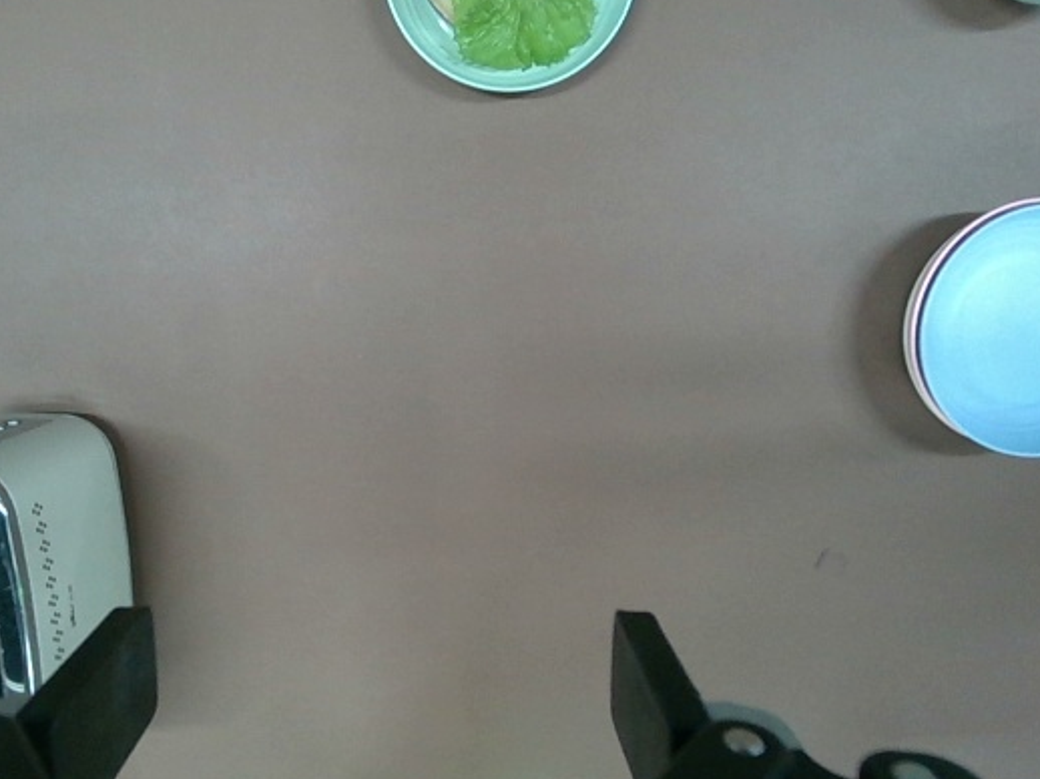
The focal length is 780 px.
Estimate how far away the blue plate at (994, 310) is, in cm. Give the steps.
True size ≈ 18.2 cm
Edges: (992, 219), (992, 448)
Apparent size = 448 - 219 = 229 px
Distance from the camera = focal length · true size / apparent size = 780 · 18.2 / 229 = 62.0 cm
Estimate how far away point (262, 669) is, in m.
0.69
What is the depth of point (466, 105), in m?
0.63
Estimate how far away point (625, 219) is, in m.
0.64
